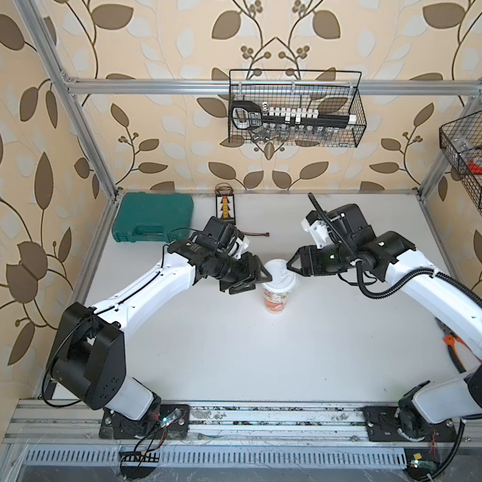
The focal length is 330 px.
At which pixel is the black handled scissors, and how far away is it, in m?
(250, 106), 0.818 m
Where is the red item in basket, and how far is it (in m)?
(476, 168), 0.834 m
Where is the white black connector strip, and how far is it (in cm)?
(279, 113), 83.1 cm
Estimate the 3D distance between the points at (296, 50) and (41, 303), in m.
0.962
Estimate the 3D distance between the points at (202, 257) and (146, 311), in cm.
14.2
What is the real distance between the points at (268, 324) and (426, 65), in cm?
84.6
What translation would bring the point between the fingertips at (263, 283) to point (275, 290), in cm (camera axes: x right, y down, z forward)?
3.0, 1.3, -1.3
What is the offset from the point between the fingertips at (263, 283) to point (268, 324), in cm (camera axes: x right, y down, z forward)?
2.0, 13.3, 10.6
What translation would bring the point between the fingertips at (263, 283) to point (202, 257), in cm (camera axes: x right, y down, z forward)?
-12.3, -8.7, -20.9
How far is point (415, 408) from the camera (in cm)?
64.8
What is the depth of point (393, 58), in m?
0.894
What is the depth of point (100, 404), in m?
0.454
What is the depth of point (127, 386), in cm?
55.3
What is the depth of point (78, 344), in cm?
47.5
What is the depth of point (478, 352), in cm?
45.4
